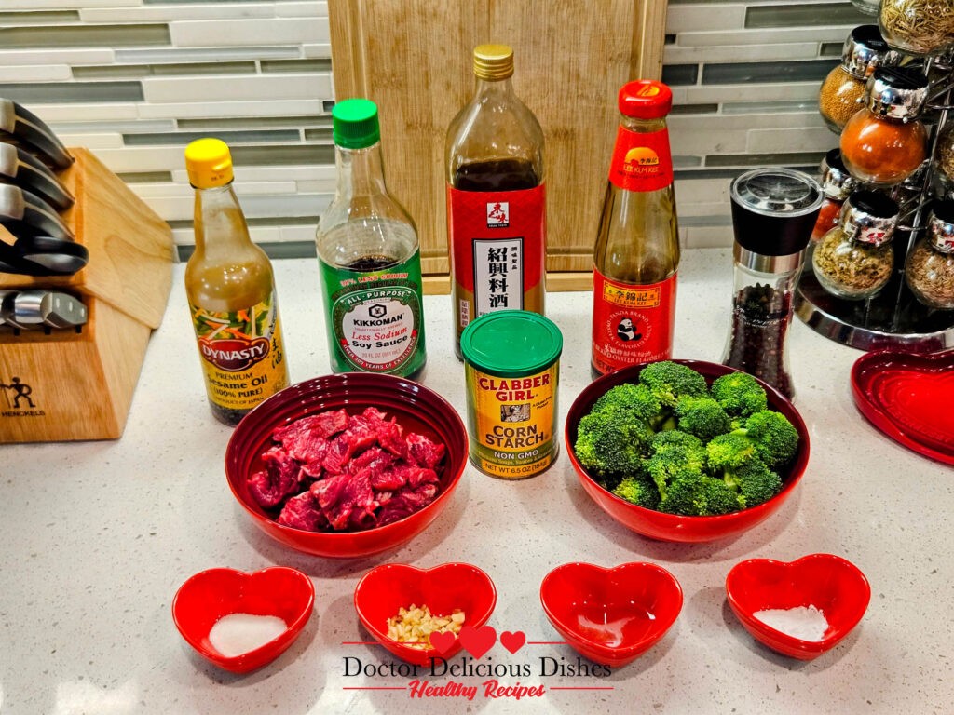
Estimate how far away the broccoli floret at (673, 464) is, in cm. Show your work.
Endpoints: (661, 431), (661, 499)
Actual size ≈ 6.3 cm
Size in the image = 499 - 431 = 68 px
Focal length ≈ 1020 px
Distance = focal length × actual size / size in the image = 1020 × 6.3 / 68 = 94.5 cm
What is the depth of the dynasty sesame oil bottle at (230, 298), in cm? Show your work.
Endpoints: (200, 139), (254, 408)
Actual size ≈ 28.1 cm
Size in the image = √((254 - 200)² + (408 - 139)²) = 274 px
Distance = focal length × actual size / size in the image = 1020 × 28.1 / 274 = 104.6 cm
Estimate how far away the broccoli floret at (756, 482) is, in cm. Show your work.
Endpoints: (739, 502), (780, 476)
Actual size ≈ 4.4 cm
Size in the image = √((780 - 739)² + (502 - 476)²) = 49 px
Distance = focal length × actual size / size in the image = 1020 × 4.4 / 49 = 91.6 cm
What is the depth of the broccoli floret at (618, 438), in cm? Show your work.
Endpoints: (575, 442), (650, 442)
Actual size ≈ 7.1 cm
Size in the image = 650 - 575 = 75 px
Distance = focal length × actual size / size in the image = 1020 × 7.1 / 75 = 96.6 cm
